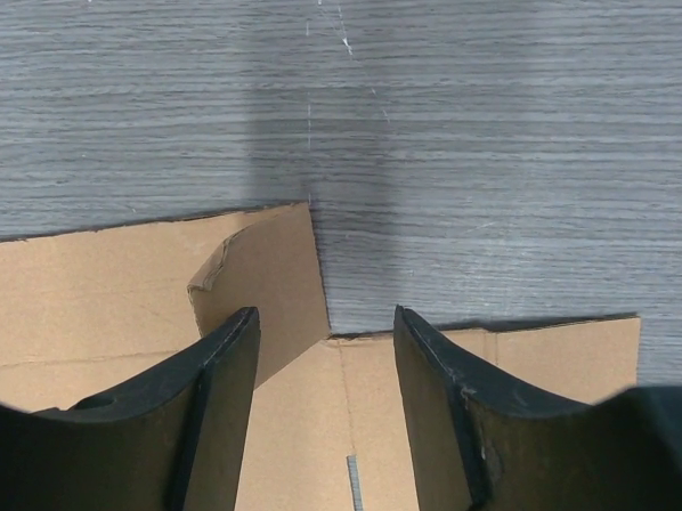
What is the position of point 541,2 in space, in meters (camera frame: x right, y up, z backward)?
(0.069, 0.087, -0.155)

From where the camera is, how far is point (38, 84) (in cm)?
17.1

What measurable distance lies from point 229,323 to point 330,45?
10.6cm

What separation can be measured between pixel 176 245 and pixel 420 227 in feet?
0.329

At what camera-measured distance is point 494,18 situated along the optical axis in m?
0.157

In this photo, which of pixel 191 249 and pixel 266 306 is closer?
pixel 266 306

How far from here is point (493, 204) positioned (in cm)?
17.4

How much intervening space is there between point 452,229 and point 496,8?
0.079 meters

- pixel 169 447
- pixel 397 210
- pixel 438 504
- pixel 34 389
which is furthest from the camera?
pixel 34 389

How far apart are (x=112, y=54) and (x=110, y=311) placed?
4.20 inches

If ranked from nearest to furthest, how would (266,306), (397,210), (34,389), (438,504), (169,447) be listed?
(169,447) → (438,504) → (266,306) → (397,210) → (34,389)

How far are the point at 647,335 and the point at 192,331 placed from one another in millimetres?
192

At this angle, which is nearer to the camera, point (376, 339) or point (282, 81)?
point (282, 81)

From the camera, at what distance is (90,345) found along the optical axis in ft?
0.659

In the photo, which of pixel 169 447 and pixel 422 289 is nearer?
pixel 169 447

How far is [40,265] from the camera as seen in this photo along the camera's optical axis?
0.191 metres

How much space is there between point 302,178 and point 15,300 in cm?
14.4

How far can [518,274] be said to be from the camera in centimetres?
18.1

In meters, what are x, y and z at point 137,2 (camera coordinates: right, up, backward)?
(-0.075, 0.093, -0.162)

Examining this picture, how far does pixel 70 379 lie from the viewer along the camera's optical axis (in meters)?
0.206

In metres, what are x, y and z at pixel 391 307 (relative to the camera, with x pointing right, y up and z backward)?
(0.021, -0.022, -0.188)

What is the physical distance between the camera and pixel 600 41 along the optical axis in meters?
0.157

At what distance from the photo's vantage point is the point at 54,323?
0.199 meters
